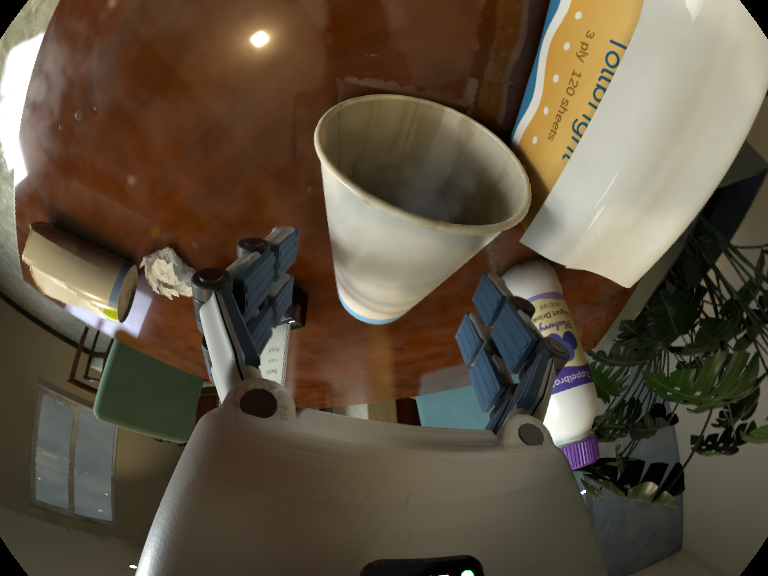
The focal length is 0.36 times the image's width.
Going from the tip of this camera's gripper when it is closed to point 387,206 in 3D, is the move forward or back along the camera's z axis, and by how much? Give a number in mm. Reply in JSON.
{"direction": "back", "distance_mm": 74}

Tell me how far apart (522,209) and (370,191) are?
100 mm

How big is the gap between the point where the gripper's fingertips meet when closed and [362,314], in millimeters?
36

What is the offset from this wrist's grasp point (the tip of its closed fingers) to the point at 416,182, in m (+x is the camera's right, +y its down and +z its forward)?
(0.020, -0.068, 0.011)

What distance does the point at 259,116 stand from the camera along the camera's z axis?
0.117 meters

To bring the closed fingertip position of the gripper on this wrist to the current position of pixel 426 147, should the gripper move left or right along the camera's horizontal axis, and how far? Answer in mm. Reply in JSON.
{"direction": "right", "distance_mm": 24}

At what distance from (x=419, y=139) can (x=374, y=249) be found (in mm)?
80

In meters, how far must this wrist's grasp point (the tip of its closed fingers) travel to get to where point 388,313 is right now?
0.023

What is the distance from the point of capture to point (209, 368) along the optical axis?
9.1 cm

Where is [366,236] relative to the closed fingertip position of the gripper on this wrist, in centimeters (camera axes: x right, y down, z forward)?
(-0.6, -2.2, -5.4)

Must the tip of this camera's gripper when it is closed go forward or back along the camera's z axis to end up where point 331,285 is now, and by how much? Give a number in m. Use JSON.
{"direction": "forward", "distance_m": 0.103}

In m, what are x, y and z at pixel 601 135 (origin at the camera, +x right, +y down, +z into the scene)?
(0.076, -0.053, 0.065)

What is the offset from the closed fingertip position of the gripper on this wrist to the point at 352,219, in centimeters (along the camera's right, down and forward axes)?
(-1.1, -2.7, -5.7)

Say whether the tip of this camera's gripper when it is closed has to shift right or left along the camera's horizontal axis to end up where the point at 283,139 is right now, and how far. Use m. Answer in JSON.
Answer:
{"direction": "left", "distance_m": 0.056}

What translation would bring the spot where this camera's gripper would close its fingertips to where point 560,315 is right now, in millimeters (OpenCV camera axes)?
(147, 19, 48)

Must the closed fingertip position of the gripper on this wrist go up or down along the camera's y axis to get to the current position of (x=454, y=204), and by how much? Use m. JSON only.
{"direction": "up", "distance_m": 0.053}

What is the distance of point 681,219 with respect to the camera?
70 mm

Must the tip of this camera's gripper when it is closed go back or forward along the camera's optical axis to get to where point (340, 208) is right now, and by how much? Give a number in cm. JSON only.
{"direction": "back", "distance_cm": 5.5}

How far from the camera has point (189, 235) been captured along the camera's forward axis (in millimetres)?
181

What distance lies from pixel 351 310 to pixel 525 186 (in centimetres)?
13.2
